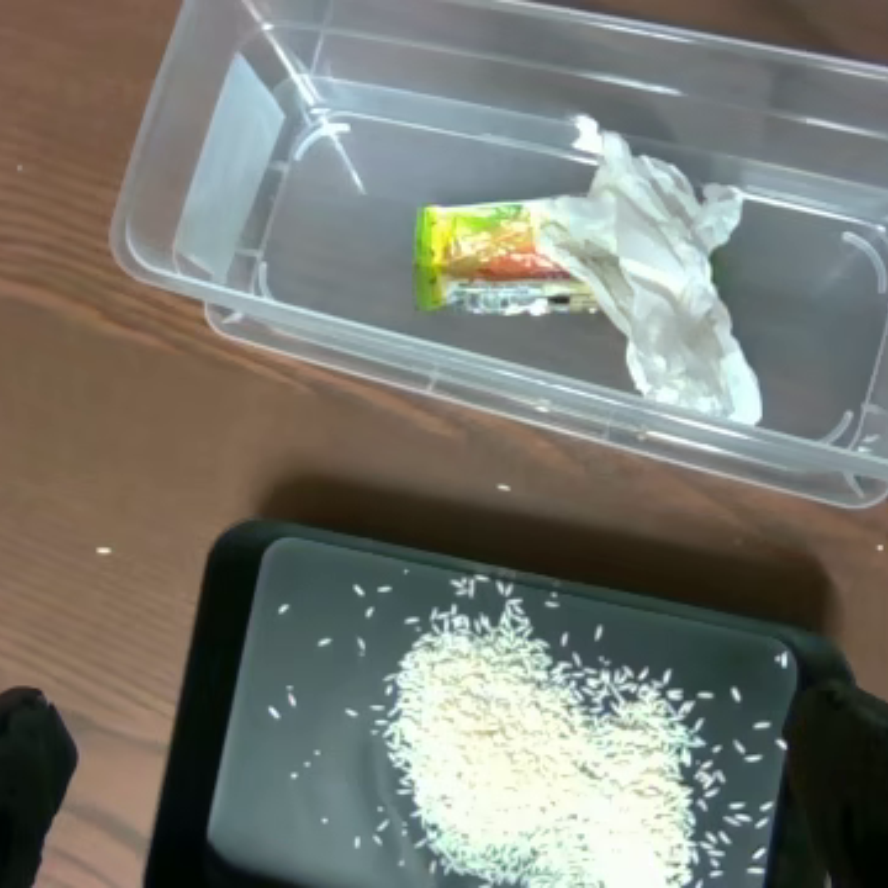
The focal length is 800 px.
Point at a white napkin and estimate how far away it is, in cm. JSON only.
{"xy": [635, 235], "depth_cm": 31.9}
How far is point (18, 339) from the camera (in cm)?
43.1
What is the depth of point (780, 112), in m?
0.308
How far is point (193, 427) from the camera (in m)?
0.408
